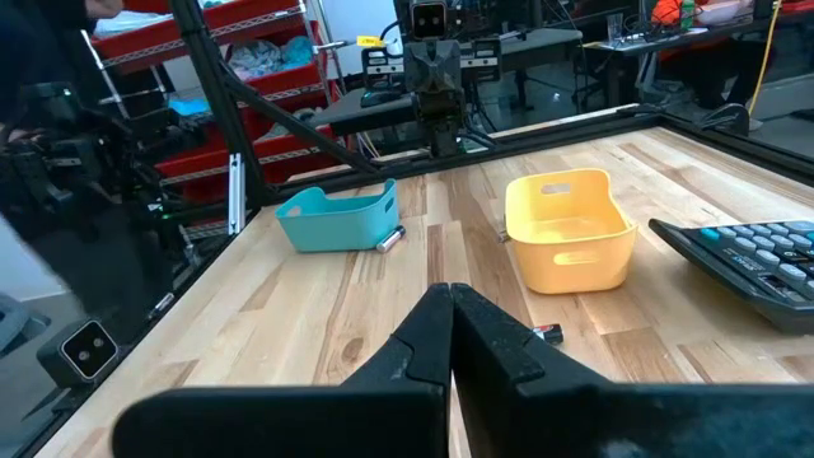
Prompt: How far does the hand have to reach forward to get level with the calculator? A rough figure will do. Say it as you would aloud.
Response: eighteen centimetres

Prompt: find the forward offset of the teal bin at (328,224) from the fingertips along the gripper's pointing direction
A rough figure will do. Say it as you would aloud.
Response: thirty-eight centimetres

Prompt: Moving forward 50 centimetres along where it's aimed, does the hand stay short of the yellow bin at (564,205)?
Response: no

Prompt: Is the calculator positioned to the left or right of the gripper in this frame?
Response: right

